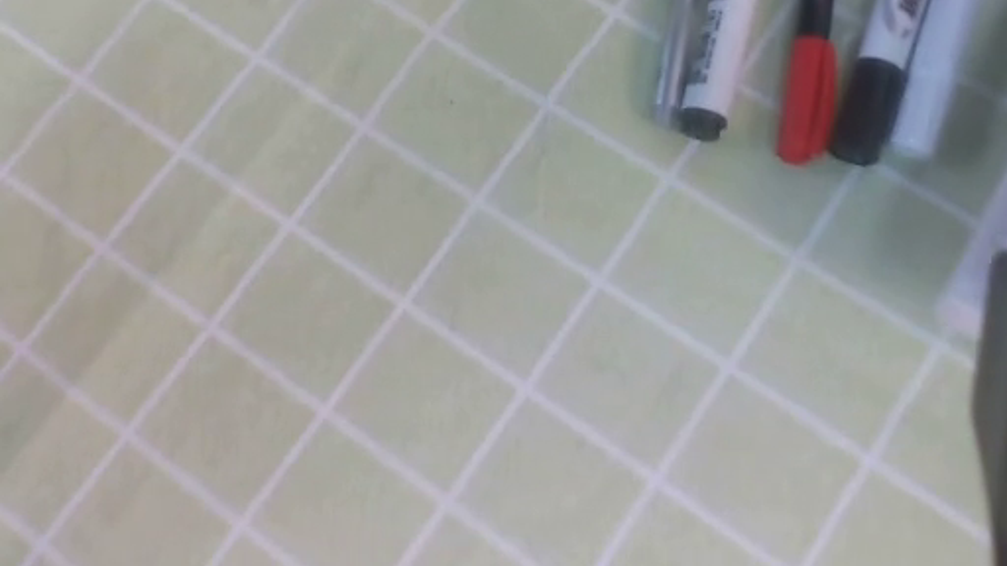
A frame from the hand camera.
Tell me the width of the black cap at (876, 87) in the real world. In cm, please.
1.7cm
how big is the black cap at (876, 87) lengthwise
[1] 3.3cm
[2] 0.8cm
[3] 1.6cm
1
